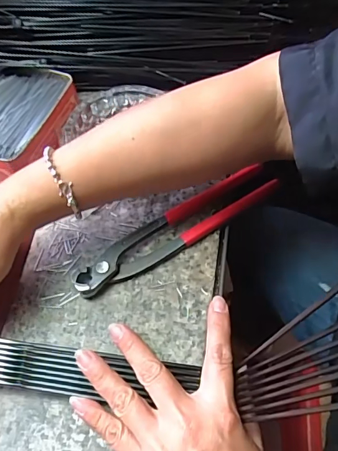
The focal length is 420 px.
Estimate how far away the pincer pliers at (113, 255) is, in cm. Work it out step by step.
Edge pixels: (78, 292), (276, 178)
Physical size across the view ≈ 19.8 cm
Size in pixels = √((276 − 78)² + (292 − 178)²) = 228 px
Depth = focal length × physical size ÷ size in pixels = 420 × 19.8 ÷ 228 = 36.5 cm
